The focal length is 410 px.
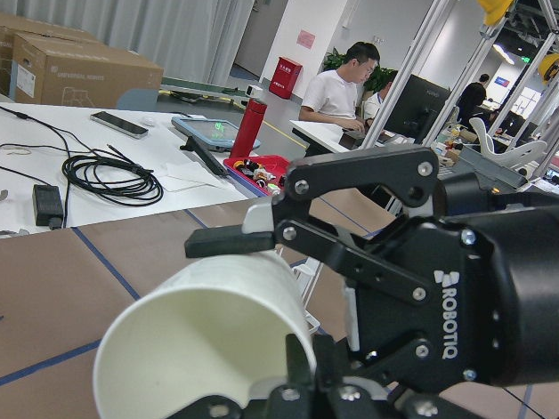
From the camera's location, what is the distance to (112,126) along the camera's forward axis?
4.202 ft

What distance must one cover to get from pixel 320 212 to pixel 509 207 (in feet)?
3.125

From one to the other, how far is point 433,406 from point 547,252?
0.087 metres

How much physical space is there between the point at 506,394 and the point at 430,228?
0.764 meters

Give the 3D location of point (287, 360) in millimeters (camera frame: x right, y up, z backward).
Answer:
(3, -51, -139)

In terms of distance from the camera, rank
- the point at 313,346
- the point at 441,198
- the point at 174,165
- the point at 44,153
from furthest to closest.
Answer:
the point at 174,165 > the point at 44,153 > the point at 441,198 > the point at 313,346

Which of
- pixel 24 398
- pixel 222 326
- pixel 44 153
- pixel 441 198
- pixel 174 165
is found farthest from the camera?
pixel 174 165

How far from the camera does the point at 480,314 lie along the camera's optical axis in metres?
0.170

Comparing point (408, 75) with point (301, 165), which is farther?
point (408, 75)

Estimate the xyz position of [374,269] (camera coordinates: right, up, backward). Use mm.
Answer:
(38, -24, -165)

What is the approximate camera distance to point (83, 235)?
691 millimetres

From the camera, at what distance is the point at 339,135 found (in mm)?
2361

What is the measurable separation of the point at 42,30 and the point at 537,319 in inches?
137.87

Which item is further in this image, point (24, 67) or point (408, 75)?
point (24, 67)

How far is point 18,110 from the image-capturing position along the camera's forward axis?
3.756 ft

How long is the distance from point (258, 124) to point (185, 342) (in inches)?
48.11

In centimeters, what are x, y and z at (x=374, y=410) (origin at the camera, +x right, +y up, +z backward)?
(2.5, -5.2, -10.6)

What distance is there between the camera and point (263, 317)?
211 mm

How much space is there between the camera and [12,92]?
107.79 inches

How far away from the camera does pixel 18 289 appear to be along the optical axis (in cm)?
54.8

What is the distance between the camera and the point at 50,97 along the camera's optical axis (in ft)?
8.609

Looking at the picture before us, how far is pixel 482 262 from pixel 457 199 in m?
0.076

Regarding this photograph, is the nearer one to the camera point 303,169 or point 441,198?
point 303,169
